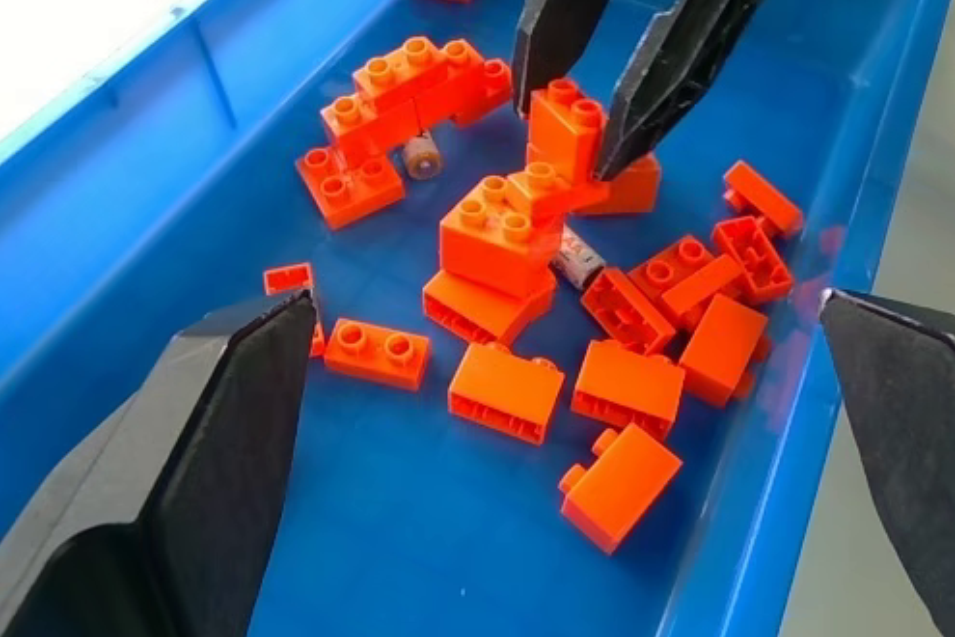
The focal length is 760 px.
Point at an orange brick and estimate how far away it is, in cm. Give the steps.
Pixel: (610, 495)
Endpoints: (577, 526), (653, 439)
Size in the image = sqrt((653 - 577)**2 + (526 - 439)**2) = 116 px
Physical size ~ 3.1 cm
Distance = focal length * physical size / size in the image = 760 * 3.1 / 116 = 20.3 cm
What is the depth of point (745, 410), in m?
0.221
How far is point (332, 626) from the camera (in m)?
0.191
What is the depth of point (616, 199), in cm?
26.0
